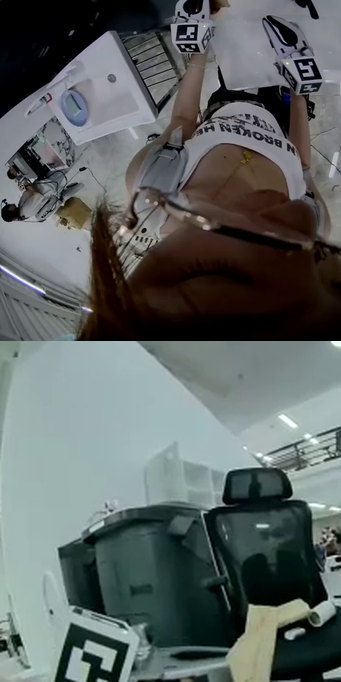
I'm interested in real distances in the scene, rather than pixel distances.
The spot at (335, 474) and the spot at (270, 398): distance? 9.5 ft
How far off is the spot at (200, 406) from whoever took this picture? 11.9 ft
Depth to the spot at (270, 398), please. 21.0 ft
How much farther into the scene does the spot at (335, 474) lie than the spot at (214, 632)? 12.5 ft
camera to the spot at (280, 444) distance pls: 22.2 ft
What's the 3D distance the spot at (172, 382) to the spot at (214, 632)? 10.6 ft
